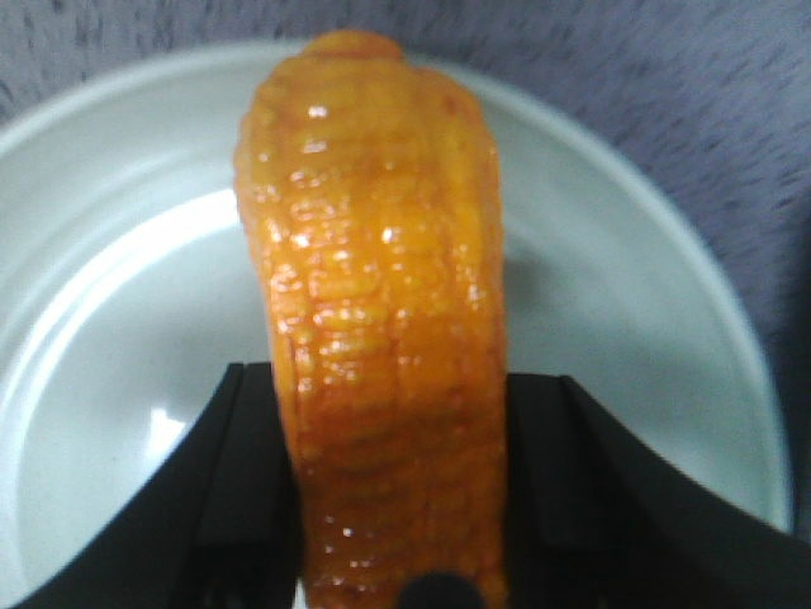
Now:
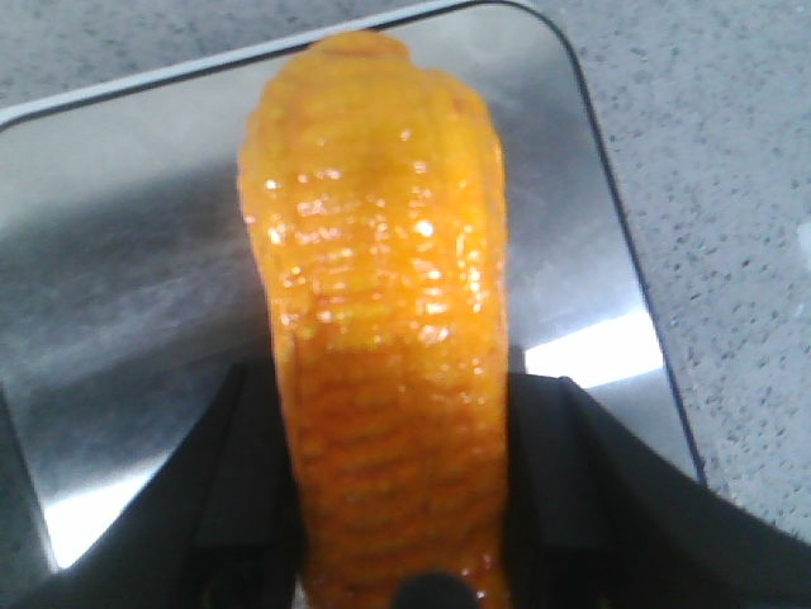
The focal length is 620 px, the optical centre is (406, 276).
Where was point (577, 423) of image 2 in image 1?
on the gripper
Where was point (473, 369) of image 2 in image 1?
moved
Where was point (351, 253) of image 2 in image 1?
moved
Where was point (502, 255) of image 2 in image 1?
moved
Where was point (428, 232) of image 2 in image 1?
moved
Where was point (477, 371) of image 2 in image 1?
moved
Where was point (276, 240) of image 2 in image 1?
moved
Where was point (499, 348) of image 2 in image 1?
moved
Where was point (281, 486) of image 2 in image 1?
on the gripper
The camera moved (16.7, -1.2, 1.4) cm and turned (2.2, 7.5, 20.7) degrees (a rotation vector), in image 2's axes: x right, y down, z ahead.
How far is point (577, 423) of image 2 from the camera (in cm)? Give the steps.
In image 1: it moves with the camera, so can't triangulate
Estimated depth ≈ 9.7 cm
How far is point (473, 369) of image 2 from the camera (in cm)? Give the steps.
In image 1: it moved, so can't triangulate
Estimated depth ≈ 9.1 cm
